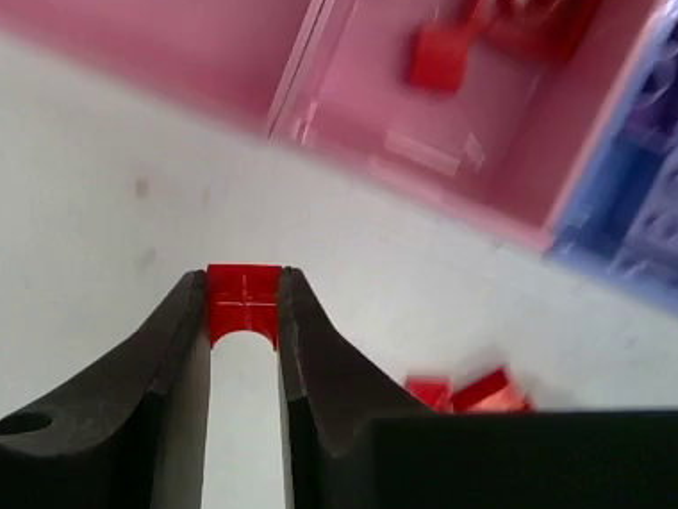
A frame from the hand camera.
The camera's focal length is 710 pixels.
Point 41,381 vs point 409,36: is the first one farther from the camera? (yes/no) Yes
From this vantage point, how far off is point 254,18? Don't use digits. Nine inches
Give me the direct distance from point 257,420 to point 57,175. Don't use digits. Five inches
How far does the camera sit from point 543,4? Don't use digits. Eight inches
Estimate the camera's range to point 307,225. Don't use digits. Ten inches
